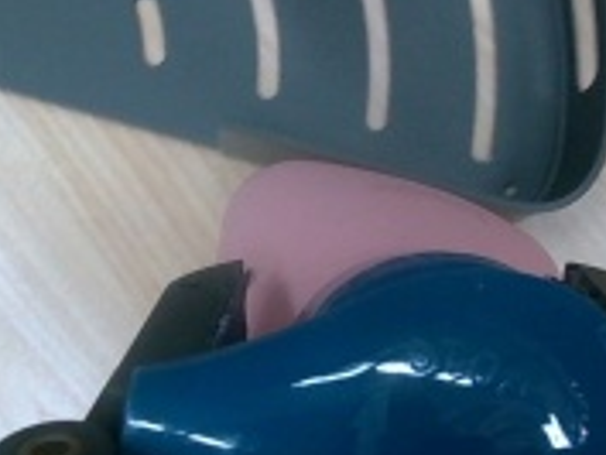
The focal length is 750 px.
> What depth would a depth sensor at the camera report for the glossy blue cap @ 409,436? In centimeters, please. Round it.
7
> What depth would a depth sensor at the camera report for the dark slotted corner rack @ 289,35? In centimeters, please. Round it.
27
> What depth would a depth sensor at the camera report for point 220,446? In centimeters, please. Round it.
7
